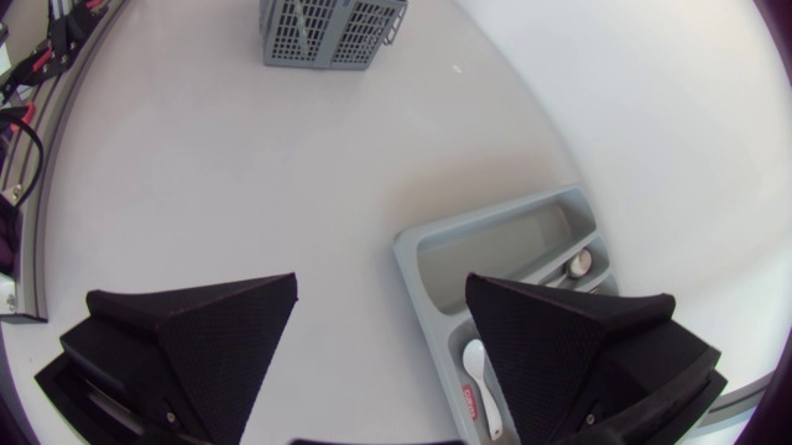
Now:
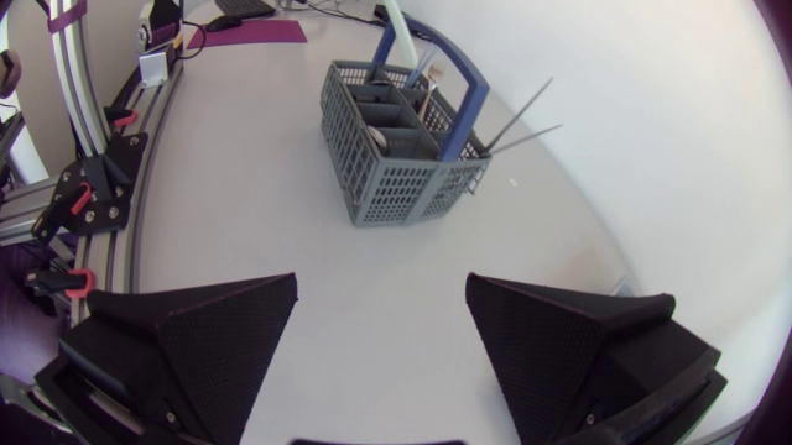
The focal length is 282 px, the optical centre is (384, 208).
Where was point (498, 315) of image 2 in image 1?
on the gripper
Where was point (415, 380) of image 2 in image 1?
[286, 208]
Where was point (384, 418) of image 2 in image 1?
[240, 245]
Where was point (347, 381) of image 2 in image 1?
[210, 195]
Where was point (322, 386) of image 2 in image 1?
[185, 197]
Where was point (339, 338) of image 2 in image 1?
[216, 152]
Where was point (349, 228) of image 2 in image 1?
[259, 65]
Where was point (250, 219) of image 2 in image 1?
[173, 59]
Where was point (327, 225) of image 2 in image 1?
[239, 63]
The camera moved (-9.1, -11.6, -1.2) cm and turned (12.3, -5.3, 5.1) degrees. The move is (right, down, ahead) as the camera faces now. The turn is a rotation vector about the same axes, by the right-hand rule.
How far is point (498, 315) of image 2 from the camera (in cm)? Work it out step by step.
In image 1: it moves with the camera, so can't triangulate
Estimated depth ~ 7.5 cm
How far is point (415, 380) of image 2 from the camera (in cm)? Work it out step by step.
In image 1: (286, 208)
Lens distortion: too large to triangulate
Estimated depth ~ 24.5 cm
